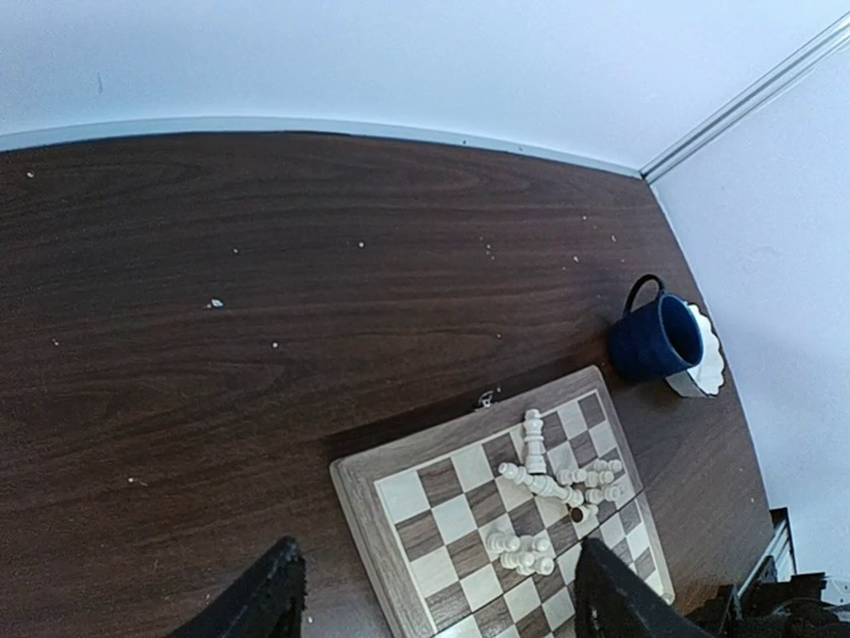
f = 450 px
Question: To get my fingers lined up with the board at pixel <423, 497>, which way and how far do I move sideways? Use cm.
Answer: left: 1.3

Question: Determine the axial distance between the fingertips and the board at pixel <423, 497>. Use cm. Number only.
Answer: 16.7

Question: Along the approach vector, what's the offset from the TCP to the blue mug at pixel <656, 339>? Use cm. Number only.
Answer: 33.4

